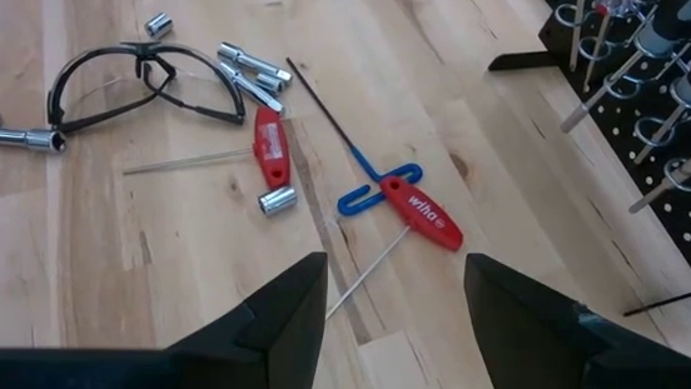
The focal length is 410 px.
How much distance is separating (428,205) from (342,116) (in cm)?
11.5

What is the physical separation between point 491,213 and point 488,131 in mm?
86

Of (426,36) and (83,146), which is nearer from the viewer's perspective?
(83,146)

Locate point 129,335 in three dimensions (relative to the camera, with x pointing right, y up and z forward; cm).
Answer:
(-13.3, -8.8, 25.3)

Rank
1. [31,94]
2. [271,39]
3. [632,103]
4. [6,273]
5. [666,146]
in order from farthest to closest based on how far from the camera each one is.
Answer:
[271,39] → [31,94] → [632,103] → [666,146] → [6,273]

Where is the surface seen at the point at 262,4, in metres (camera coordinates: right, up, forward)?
(-0.086, 0.198, 0.422)

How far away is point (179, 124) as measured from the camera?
33.6 cm

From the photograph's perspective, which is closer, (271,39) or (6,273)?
(6,273)

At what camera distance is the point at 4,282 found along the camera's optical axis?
0.262 metres

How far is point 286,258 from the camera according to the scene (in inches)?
11.34

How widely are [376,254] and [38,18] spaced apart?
37.8 cm

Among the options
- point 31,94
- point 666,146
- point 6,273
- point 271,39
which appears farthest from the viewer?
point 271,39

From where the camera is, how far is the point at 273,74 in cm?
36.0

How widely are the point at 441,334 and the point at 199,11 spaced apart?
37.3 cm

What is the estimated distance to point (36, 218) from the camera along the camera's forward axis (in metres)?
0.285

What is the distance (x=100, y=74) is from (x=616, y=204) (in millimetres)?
461

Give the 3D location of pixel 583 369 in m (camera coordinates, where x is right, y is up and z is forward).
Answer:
(0.035, -0.026, 0.057)

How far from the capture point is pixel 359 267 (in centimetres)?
29.0

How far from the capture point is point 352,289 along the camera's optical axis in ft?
0.922

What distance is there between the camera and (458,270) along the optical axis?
0.295 m

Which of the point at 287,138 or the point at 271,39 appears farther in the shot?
the point at 271,39

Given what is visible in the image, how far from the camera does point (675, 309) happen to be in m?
0.297

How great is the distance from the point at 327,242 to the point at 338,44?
0.701 feet
